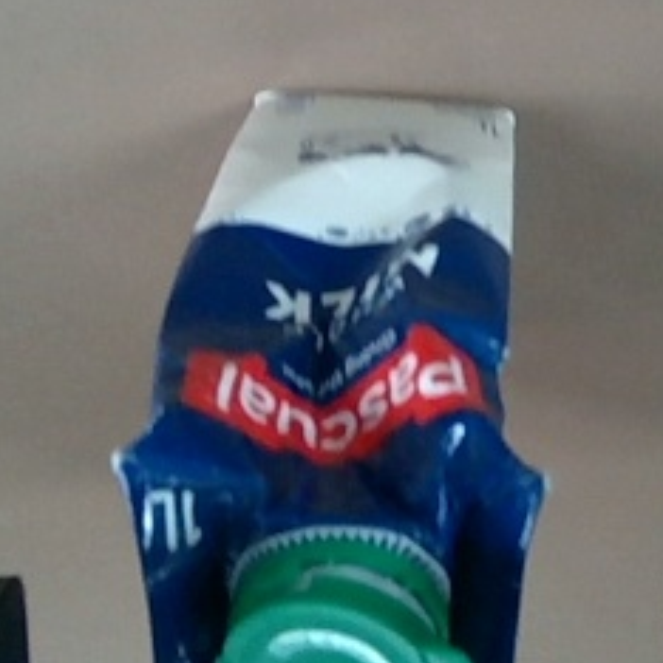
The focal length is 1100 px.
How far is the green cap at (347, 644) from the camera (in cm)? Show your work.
True span: about 2.8 cm
Endpoints: (225, 644), (449, 644)
Span in the image = 449 - 225 = 224 px
Depth = focal length * true span / span in the image = 1100 * 2.8 / 224 = 13.8 cm
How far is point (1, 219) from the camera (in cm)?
32.7
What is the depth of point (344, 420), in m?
0.163
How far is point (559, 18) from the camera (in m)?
0.298
